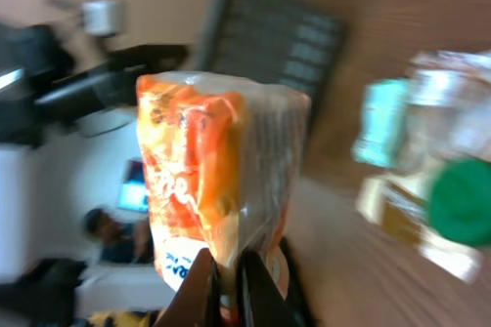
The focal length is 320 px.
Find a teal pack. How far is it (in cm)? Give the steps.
Location: (376, 144)
Opposite edges: (372, 164), (392, 79)
Apparent size = sqrt((392 - 372)**2 + (164 - 79)**2) = 87 px
Physical size ~ 11.9 cm
Depth = focal length * physical size / apparent size = 320 * 11.9 / 87 = 43.8 cm
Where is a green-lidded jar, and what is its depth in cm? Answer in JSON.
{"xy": [489, 210], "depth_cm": 21.4}
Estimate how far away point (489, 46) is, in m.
0.340
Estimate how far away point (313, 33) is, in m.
0.602
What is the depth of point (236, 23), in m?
0.562
